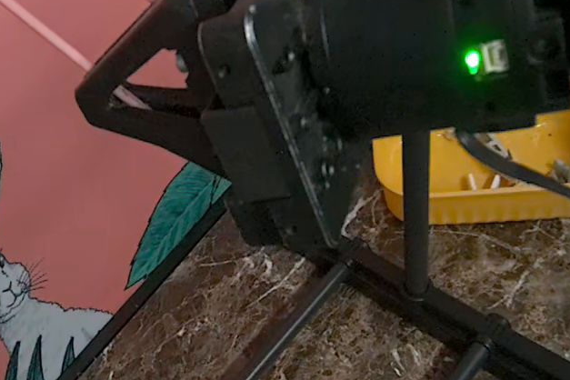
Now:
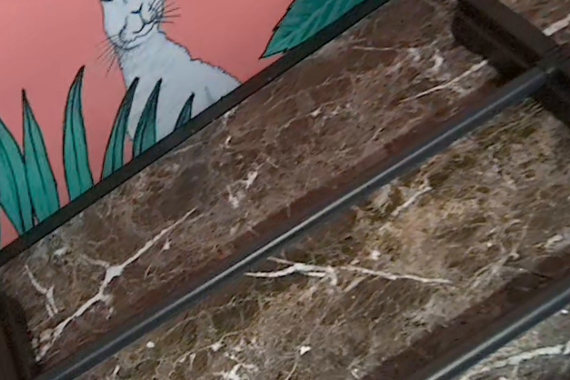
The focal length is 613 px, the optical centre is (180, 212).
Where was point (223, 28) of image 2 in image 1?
[87, 276]
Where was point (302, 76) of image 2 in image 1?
[163, 301]
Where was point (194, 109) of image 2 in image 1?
[75, 350]
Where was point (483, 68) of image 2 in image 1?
[303, 264]
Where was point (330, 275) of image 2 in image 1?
out of view
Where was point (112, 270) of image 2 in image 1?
out of view
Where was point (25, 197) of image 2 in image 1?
out of view
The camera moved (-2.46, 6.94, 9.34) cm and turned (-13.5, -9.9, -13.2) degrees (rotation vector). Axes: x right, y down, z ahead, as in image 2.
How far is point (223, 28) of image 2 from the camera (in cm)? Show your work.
In image 1: (87, 276)
Lens distortion: small, but non-square pixels can throw off triangulation
Estimated depth ~ 65.0 cm
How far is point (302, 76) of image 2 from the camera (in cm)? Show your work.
In image 1: (163, 301)
Lens distortion: small, but non-square pixels can throw off triangulation
Estimated depth ~ 65.9 cm
